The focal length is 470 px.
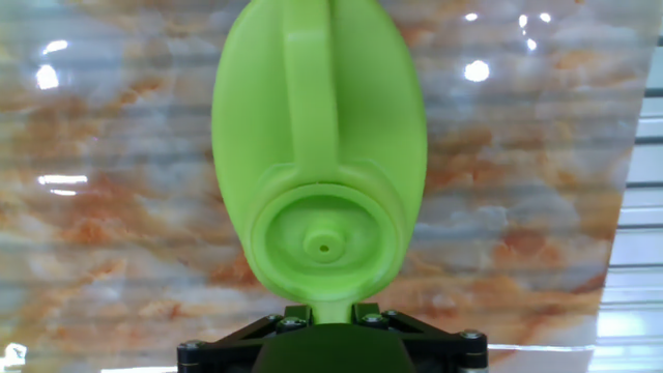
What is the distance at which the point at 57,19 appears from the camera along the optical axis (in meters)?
0.37

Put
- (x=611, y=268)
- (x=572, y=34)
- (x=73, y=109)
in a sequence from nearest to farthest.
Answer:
1. (x=572, y=34)
2. (x=73, y=109)
3. (x=611, y=268)

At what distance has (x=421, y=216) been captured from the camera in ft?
1.36

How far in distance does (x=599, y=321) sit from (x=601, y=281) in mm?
44

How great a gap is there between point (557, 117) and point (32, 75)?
0.43m

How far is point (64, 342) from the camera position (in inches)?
18.38

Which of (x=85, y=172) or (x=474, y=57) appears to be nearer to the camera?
(x=474, y=57)

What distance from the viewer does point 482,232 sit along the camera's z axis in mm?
420

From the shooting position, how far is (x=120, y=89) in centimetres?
38.3

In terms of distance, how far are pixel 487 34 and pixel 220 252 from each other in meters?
0.29

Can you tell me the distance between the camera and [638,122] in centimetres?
38.6

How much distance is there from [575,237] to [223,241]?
1.040ft

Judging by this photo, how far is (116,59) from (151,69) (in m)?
0.03

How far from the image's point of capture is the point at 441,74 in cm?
37.5

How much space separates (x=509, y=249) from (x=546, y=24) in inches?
7.53

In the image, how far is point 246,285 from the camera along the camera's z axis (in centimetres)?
44.2

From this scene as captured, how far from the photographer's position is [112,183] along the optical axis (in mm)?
411

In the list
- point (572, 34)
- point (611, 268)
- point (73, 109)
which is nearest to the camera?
point (572, 34)

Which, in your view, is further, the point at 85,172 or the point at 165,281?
the point at 165,281

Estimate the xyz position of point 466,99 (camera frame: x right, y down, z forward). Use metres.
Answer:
(0.107, -0.076, 0.381)

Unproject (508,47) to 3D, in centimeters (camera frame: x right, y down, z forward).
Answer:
(13.5, -11.4, 36.7)

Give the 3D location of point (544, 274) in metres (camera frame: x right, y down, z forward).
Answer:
(0.192, 0.074, 0.433)

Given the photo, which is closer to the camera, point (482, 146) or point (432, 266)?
point (482, 146)
